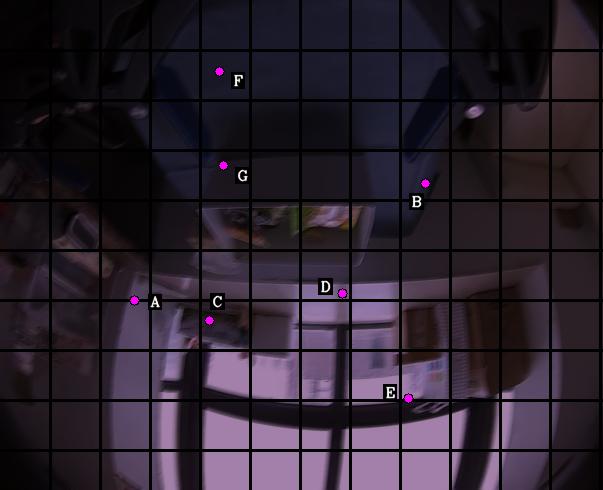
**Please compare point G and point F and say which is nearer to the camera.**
Point F.

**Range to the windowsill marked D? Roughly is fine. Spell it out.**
Sixty-four centimetres.

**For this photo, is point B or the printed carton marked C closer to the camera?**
Point B.

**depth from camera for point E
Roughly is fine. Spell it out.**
Seventy-nine centimetres.

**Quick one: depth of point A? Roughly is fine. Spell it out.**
Sixty-five centimetres.

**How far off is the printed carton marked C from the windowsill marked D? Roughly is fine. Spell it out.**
Fifty-nine centimetres.

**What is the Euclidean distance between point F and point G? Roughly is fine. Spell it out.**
Nineteen centimetres.

